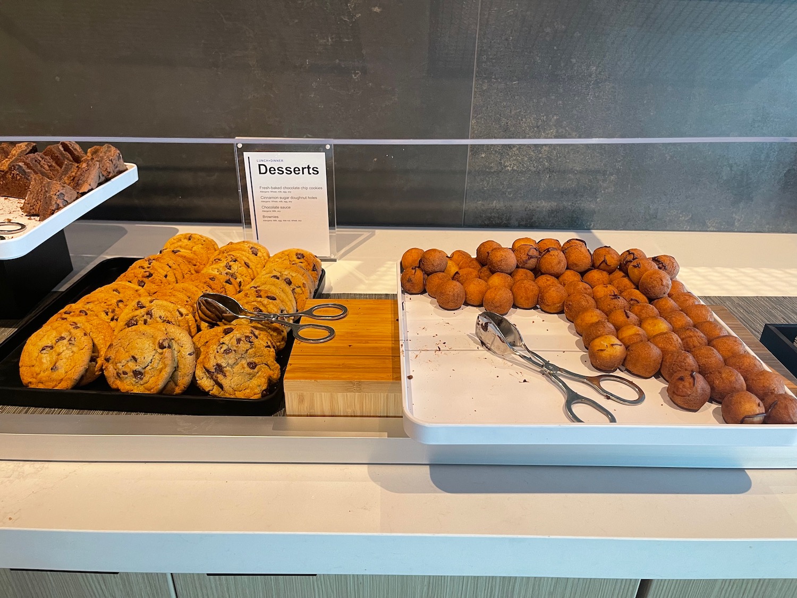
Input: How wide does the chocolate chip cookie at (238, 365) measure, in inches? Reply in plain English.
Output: My estimate is 3.1 in.
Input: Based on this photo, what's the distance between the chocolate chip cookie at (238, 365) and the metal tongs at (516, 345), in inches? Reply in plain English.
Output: Roughly 10.4 in in a straight line.
